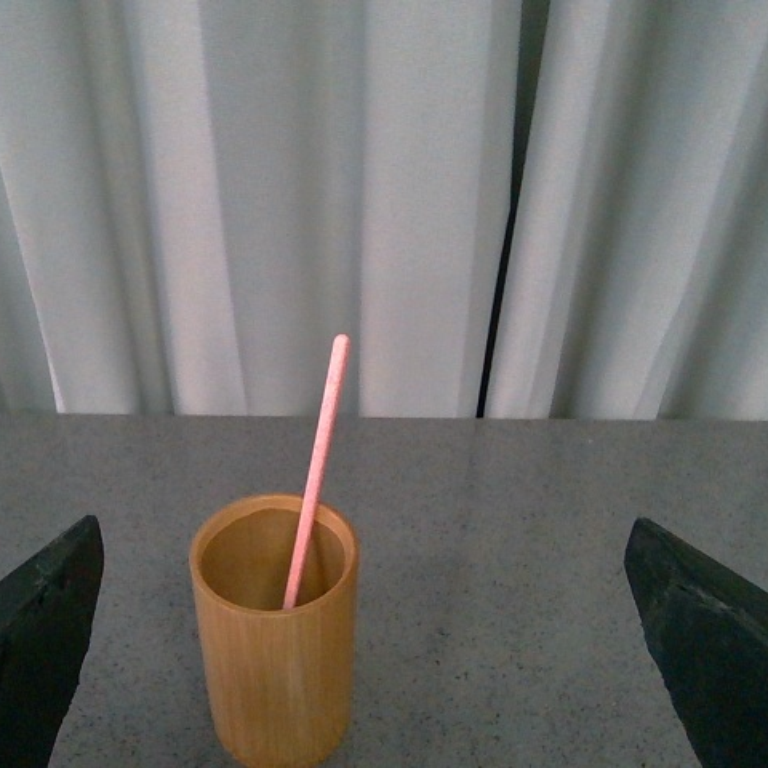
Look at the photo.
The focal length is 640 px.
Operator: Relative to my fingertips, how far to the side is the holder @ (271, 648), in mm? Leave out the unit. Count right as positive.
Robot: -21
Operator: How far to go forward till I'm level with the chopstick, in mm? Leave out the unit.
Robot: 185
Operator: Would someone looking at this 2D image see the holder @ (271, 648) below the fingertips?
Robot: yes
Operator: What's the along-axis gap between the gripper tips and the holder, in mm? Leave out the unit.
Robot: 112
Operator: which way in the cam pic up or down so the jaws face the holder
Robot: down
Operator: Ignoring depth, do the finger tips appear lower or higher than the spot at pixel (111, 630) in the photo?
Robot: higher
